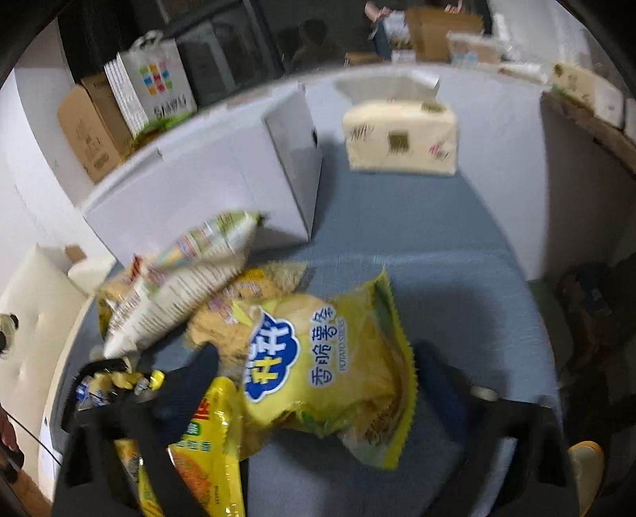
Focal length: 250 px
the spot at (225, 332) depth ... 158 millimetres.
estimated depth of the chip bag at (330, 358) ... 89 millimetres.
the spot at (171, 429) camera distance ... 63 millimetres.
